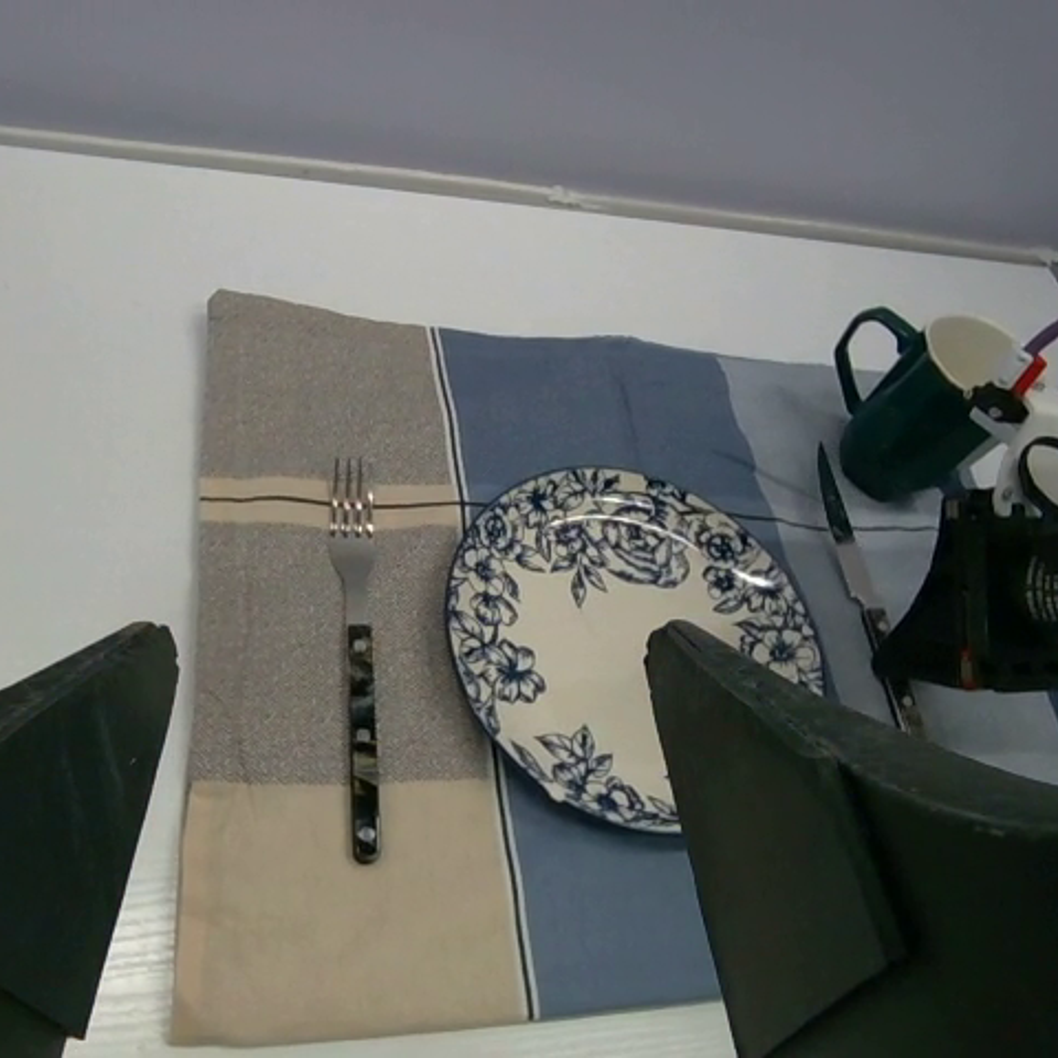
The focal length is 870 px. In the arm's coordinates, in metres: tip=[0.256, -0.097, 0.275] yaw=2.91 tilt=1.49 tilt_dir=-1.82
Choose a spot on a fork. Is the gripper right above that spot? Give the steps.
Fork: pixel (353, 501)
Spot straight below the gripper: (295, 923)
Offset right in the image ~ 0.013 m
Offset up in the image ~ 0.220 m
Image right, in the arm's axes = (cos(yaw), sin(yaw)) = (cos(2.91), sin(2.91)) = (-0.973, 0.230)
Image up, in the arm's axes = (-sin(yaw), cos(yaw)) = (-0.230, -0.973)
Move = offset right * image right + offset up * image up = 0.013 * (-0.973, 0.230) + 0.220 * (-0.230, -0.973) = (-0.063, -0.211) m
Target = tip + move = (0.256, -0.097) + (-0.063, -0.211) = (0.193, -0.308) m
Distance to move = sqrt((-0.063)**2 + (-0.211)**2) = 0.220 m
Lined up (within 0.02 m)? 0.220 >= 0.02, so no
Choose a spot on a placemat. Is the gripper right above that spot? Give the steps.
Placemat: pixel (505, 904)
Spot straight below the gripper: (295, 923)
Offset right in the image ~ 0.094 m
Offset up in the image ~ 0.011 m
Image right, in the arm's axes = (cos(yaw), sin(yaw)) = (cos(2.91), sin(2.91)) = (-0.973, 0.230)
Image up, in the arm's axes = (-sin(yaw), cos(yaw)) = (-0.230, -0.973)
Move = offset right * image right + offset up * image up = 0.094 * (-0.973, 0.230) + 0.011 * (-0.230, -0.973) = (-0.094, 0.011) m
Target = tip + move = (0.256, -0.097) + (-0.094, 0.011) = (0.162, -0.086) m
Distance to move = sqrt((-0.094)**2 + 0.011**2) = 0.095 m
Lined up (within 0.02 m)? 0.095 >= 0.02, so no
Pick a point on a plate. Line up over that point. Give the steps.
Plate: pixel (583, 560)
Spot straight below the gripper: (295, 923)
Offset right in the image ~ 0.146 m
Offset up in the image ~ 0.198 m
Image right, in the arm's axes = (cos(yaw), sin(yaw)) = (cos(2.91), sin(2.91)) = (-0.973, 0.230)
Image up, in the arm's axes = (-sin(yaw), cos(yaw)) = (-0.230, -0.973)
Move = offset right * image right + offset up * image up = 0.146 * (-0.973, 0.230) + 0.198 * (-0.230, -0.973) = (-0.188, -0.159) m
Target = tip + move = (0.256, -0.097) + (-0.188, -0.159) = (0.068, -0.256) m
Distance to move = sqrt((-0.188)**2 + (-0.159)**2) = 0.246 m
Lined up before moving (within 0.02 m)? 0.246 >= 0.02, so no
